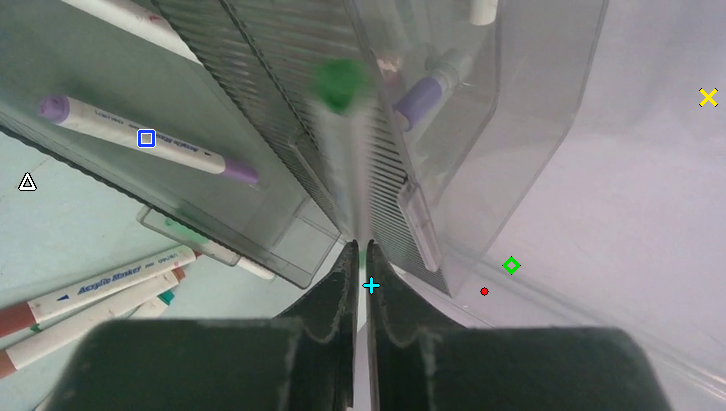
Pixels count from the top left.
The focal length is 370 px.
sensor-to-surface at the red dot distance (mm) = 627
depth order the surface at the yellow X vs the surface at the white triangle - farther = surface at the yellow X
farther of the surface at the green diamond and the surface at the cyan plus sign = surface at the green diamond
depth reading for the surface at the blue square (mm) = 192
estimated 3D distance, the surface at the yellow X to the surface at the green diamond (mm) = 357
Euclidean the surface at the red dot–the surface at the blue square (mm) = 568
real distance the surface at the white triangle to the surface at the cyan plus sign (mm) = 179
